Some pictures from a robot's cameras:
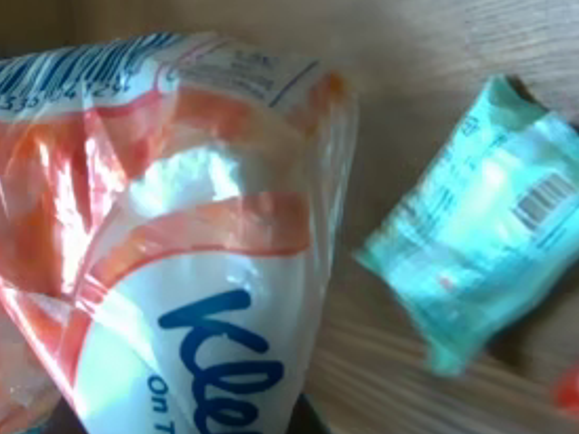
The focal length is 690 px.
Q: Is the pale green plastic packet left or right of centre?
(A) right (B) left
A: A
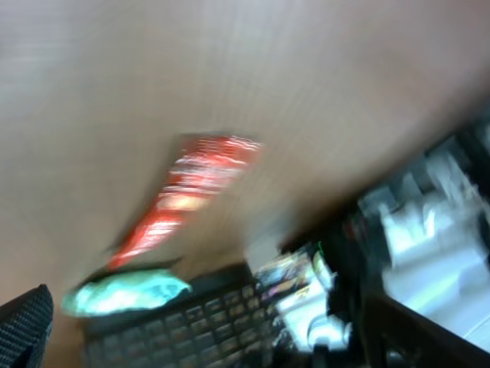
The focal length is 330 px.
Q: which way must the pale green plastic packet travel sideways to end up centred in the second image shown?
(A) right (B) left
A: A
